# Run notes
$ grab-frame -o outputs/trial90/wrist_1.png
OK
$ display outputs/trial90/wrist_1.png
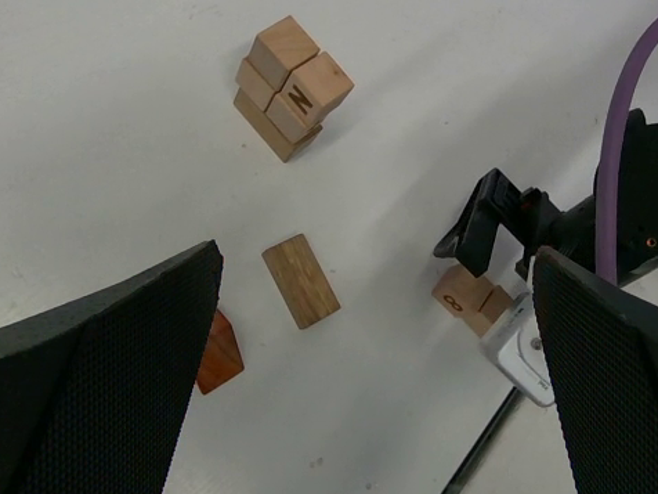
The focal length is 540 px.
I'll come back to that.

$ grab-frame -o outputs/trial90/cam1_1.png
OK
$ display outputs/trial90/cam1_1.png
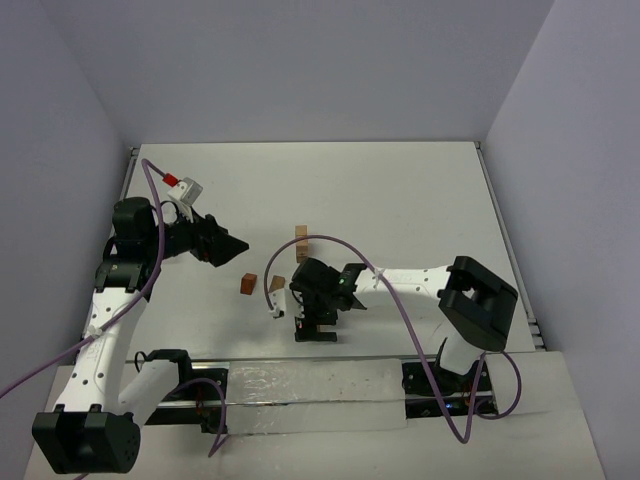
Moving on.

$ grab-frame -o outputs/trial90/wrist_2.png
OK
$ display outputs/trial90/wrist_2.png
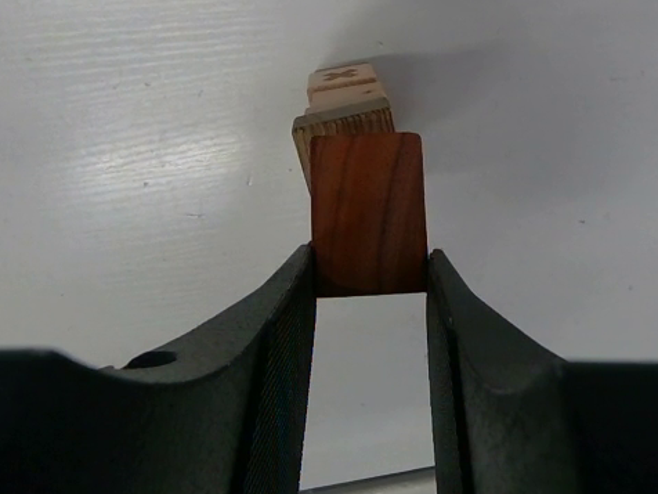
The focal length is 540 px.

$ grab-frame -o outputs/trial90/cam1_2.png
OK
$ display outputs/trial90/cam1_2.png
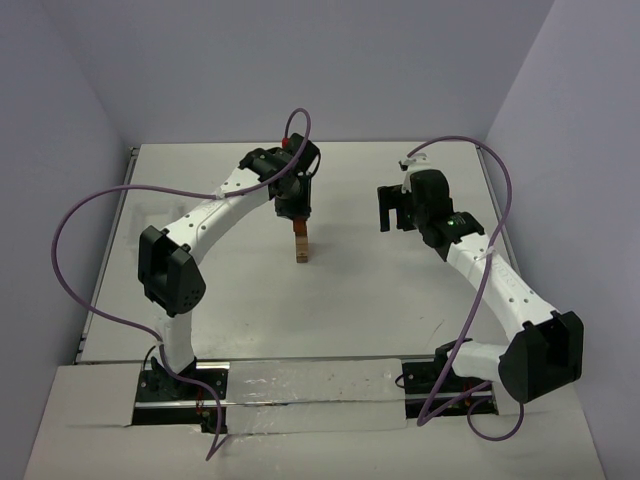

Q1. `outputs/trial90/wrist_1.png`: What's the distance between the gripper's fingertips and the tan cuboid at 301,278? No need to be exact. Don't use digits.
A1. twenty-three centimetres

